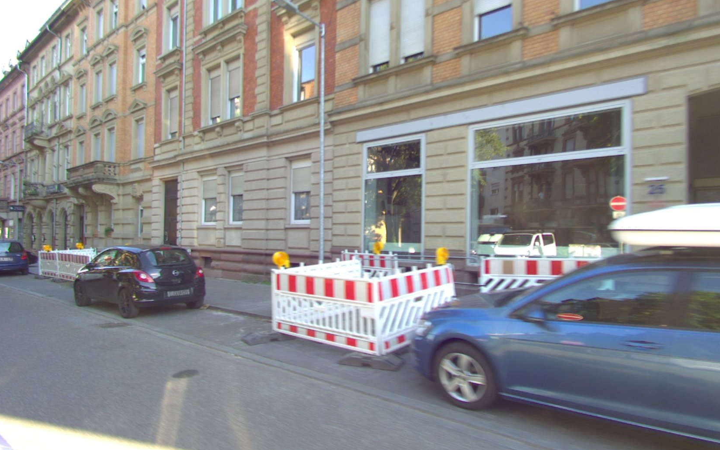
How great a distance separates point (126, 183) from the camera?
66.9 feet

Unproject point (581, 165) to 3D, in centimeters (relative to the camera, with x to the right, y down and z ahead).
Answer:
(641, -169, 1292)

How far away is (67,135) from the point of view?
26.6 meters

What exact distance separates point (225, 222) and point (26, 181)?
91.7 ft

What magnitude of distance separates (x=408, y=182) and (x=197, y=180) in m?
8.15

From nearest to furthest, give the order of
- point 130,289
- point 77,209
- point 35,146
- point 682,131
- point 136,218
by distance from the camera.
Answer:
point 682,131, point 130,289, point 136,218, point 77,209, point 35,146

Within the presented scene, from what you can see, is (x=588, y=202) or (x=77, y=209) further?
(x=77, y=209)

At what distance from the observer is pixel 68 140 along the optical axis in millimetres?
26719

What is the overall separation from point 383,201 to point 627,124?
690 cm

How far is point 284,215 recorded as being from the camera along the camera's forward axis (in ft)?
43.7

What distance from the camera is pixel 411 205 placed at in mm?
14622

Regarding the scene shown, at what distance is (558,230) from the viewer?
13.2m

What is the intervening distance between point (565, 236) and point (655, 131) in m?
6.07

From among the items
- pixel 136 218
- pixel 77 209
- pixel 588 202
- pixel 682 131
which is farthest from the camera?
pixel 77 209

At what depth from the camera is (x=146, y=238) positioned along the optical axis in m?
19.1

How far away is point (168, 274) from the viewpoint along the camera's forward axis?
879 centimetres

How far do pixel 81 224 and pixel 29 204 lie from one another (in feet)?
20.2

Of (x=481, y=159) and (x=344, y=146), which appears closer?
(x=481, y=159)

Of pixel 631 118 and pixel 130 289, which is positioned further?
pixel 130 289

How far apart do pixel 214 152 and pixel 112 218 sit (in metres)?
10.7

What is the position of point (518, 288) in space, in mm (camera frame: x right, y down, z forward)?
(1755, 688, 4894)

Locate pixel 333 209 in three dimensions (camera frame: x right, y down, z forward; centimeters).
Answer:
(-75, -41, 1197)

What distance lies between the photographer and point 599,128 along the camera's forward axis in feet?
34.1
